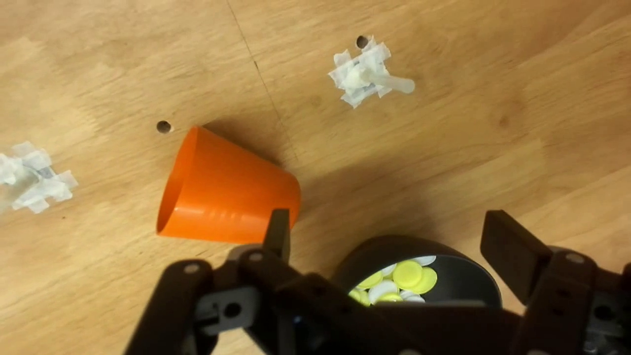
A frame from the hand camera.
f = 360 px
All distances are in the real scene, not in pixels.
Can you measure the point at column 66, row 97 to the point at column 235, row 38? Roughly is fine.
Answer: ~121 mm.
Is the point at column 235, row 38 more distant from the camera than 370 mm? Answer yes or no.
Answer: No.
Depth check: is the point at column 560, row 318 in front of the point at column 66, row 97 from the camera's point of view? Answer yes or no.
Answer: Yes.
How far back from the lens is the point at column 510, row 106? Roughly is fine.
Answer: ~316 mm.
How far does the point at column 122, row 267 lie from the point of view of this shot? Roughly is fine.
Answer: ~301 mm.
Estimate the distance from the camera to the point at column 367, row 339. Roughly is fine.
Answer: ~74 mm.
What distance is the point at column 395, row 65 from the camera at? Roughly is fine.
Answer: ~281 mm.
Using depth, how far is the point at column 395, row 65 from the point at column 560, row 318? Roughly is fine.
Answer: ~232 mm.
